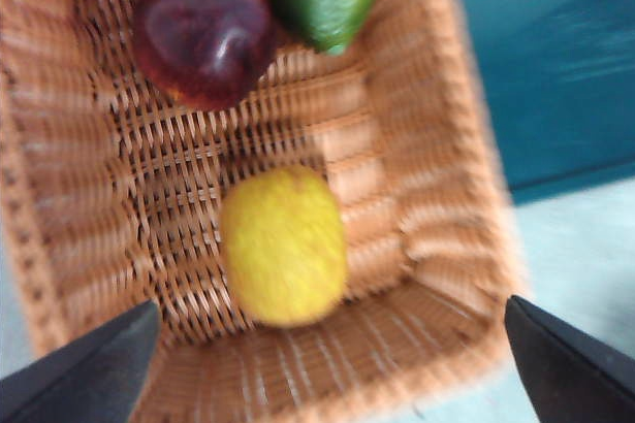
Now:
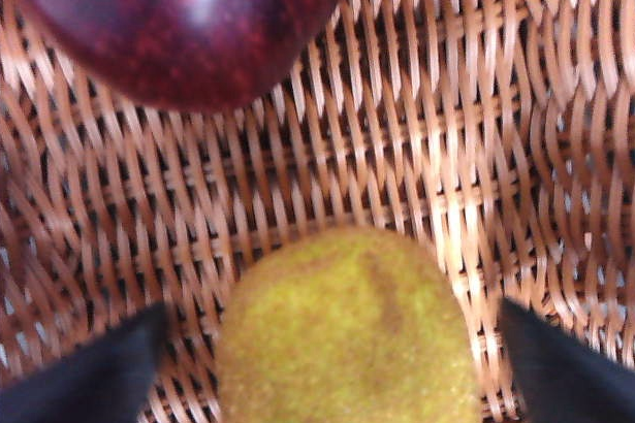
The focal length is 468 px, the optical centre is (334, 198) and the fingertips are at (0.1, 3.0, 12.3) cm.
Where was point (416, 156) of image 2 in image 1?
[316, 142]
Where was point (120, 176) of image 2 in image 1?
[161, 153]
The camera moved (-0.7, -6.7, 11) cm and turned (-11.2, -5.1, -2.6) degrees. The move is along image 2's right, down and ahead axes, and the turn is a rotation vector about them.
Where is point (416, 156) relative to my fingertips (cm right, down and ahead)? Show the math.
Match in image 1: (316, 142)
Lens distortion: small
With the camera's turn undone = (316, 142) rotated by (11.2, 5.1, 2.6) degrees = (363, 46)
Parallax in y = 46 - 156 = -110 px
Pixels from centre = 46 - 198 = -152 px
Depth = (focal length · move down - pixels from centre · move ahead) / parallax = (468 · (-6.7) - (-152) · 11) / (-110) = (-3135.6 - (-1672)) / (-110) = -1463.6 / (-110) = 13.3 cm
Right of the camera = (x - centre x) · depth / focal length = (416 - 334) · 13.3 / 468 = 2.3 cm
Down from the camera = (y - centre y) · depth / focal length = (156 - 198) · 13.3 / 468 = -1.2 cm
Offset = (right, down, depth) - fingertips = (2.3, -1.2, 13.3) - (0.1, 3.0, 12.3) = (2.2, -4.2, 1.0) cm
Between the fingers? no
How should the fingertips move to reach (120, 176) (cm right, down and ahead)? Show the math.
Match in image 1: (161, 153)
Lens distortion: small
With the camera's turn undone = (161, 153) rotated by (11.2, 5.1, 2.6) degrees = (205, 53)
Parallax in y = 53 - 176 = -123 px
Pixels from centre = 53 - 198 = -145 px
Depth = (focal length · move down - pixels from centre · move ahead) / parallax = (468 · (-6.7) - (-145) · 11) / (-123) = (-3135.6 - (-1595)) / (-123) = -1540.6 / (-123) = 12.5 cm
Right of the camera = (x - centre x) · depth / focal length = (120 - 334) · 12.5 / 468 = -5.7 cm
Down from the camera = (y - centre y) · depth / focal length = (176 - 198) · 12.5 / 468 = -0.6 cm
Offset = (right, down, depth) - fingertips = (-5.7, -0.6, 12.5) - (0.1, 3.0, 12.3) = (-5.8, -3.6, 0.2) cm
Between the fingers? no
